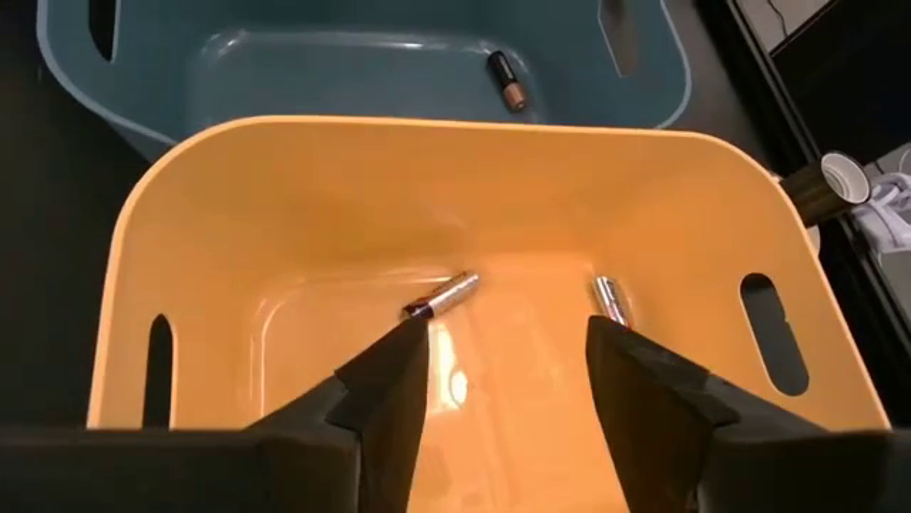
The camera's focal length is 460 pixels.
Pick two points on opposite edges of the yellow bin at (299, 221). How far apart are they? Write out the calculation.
True size ≈ 28.0 cm
Edge pixels: (105, 301), (848, 335)
Size in the image = √((848 - 105)² + (335 - 301)²) = 744 px
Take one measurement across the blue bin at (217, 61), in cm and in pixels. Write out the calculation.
True size ≈ 27.0 cm
Edge pixels: (59, 79), (689, 79)
Size in the image = 689 - 59 = 630 px
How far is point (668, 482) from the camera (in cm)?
7.0
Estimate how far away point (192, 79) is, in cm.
29.0
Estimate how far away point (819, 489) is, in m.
0.043
